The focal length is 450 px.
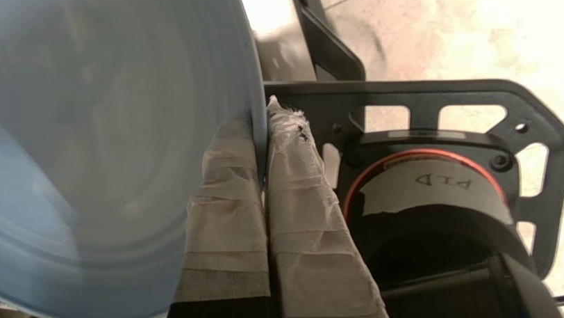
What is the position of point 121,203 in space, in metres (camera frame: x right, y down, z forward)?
(-0.073, 0.020, 0.193)

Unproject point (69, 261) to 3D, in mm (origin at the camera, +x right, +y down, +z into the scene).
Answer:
(-99, 48, 196)

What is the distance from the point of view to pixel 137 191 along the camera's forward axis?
0.620 feet

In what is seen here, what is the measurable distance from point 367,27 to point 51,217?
1.910 ft

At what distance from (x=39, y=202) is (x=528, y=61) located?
68.1 centimetres

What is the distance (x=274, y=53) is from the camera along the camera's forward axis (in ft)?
1.611

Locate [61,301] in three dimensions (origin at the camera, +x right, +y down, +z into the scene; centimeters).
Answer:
(-9.8, 6.3, 18.7)

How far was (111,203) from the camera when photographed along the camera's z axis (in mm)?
194

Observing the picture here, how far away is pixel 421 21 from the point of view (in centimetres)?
66.6

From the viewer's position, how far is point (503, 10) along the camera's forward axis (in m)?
0.645

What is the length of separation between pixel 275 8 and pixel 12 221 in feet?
1.151

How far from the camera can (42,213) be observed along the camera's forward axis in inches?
7.79

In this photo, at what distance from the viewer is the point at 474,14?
652mm

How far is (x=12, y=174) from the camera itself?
0.637 feet

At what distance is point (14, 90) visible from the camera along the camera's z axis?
18.1 cm

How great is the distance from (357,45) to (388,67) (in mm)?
59
